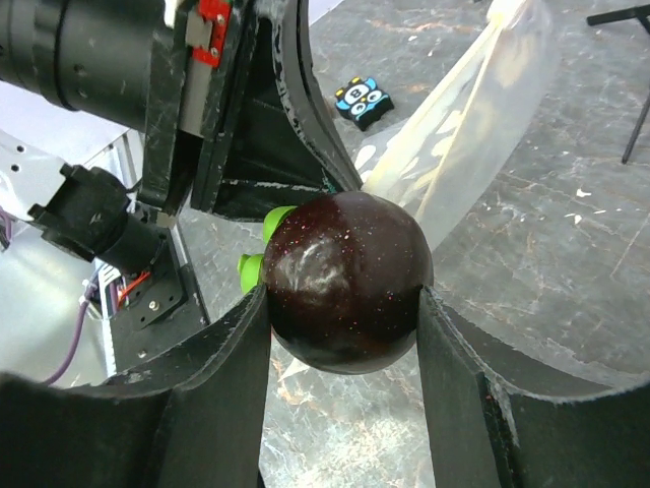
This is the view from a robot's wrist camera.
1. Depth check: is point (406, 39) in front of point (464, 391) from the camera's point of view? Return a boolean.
False
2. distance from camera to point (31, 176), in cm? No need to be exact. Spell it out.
Forty-one centimetres
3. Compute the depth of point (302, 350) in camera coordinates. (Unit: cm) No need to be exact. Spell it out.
Fourteen centimetres
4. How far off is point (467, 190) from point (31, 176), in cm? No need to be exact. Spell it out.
Thirty-nine centimetres
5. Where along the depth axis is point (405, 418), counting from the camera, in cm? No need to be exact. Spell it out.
Thirty-three centimetres
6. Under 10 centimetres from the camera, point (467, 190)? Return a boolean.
False
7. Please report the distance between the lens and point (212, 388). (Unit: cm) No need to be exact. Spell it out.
Eight centimetres
